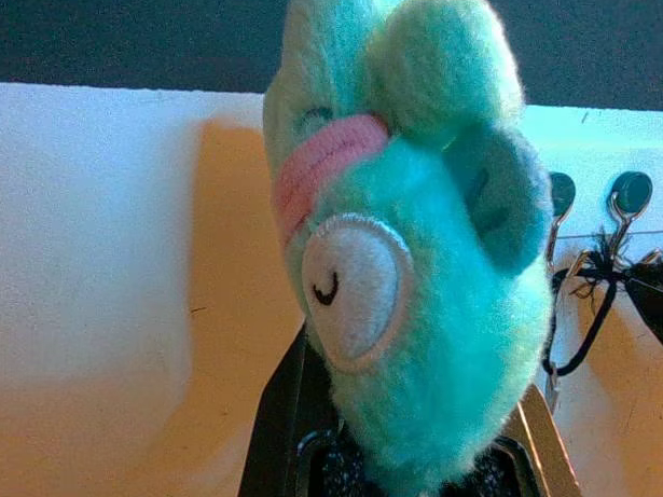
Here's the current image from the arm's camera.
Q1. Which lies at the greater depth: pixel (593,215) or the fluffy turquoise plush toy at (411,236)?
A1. pixel (593,215)

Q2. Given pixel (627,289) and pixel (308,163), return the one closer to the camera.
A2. pixel (308,163)

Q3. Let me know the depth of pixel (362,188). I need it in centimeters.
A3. 6.2

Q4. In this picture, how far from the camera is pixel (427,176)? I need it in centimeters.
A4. 6.1

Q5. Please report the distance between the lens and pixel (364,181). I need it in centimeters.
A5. 6.2

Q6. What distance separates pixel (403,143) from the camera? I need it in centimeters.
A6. 6.4

